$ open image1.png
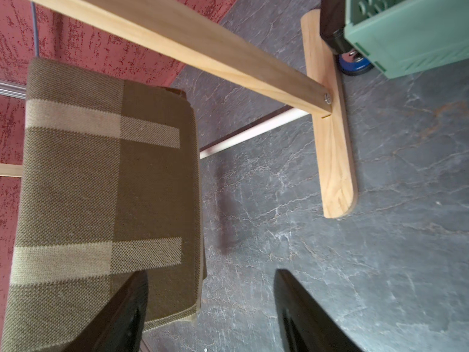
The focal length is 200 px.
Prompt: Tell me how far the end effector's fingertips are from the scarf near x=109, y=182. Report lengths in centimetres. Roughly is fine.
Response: 17 centimetres

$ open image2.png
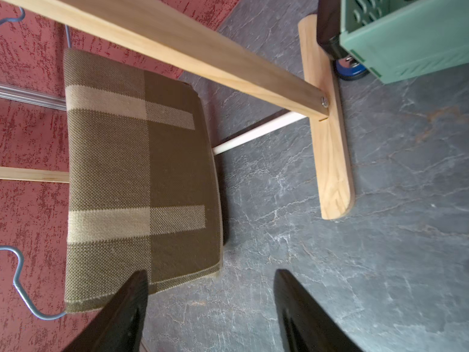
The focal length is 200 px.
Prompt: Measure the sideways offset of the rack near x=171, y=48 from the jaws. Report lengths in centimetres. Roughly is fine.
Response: 2 centimetres left

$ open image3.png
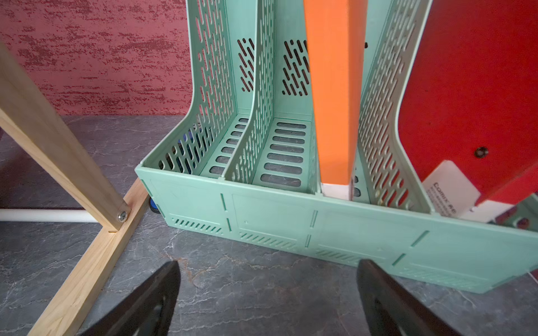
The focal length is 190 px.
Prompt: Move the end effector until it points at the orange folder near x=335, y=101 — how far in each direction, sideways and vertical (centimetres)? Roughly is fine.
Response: 4 centimetres right, 7 centimetres up

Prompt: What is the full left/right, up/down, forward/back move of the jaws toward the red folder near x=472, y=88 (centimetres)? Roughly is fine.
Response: 16 centimetres right, 7 centimetres up, 10 centimetres forward

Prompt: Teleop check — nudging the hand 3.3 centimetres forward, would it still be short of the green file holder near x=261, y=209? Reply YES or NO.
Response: YES

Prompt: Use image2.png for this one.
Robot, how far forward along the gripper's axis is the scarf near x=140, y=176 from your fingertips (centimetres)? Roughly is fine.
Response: 15 centimetres

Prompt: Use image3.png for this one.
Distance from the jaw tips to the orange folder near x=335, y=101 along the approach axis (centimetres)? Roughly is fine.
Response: 5 centimetres

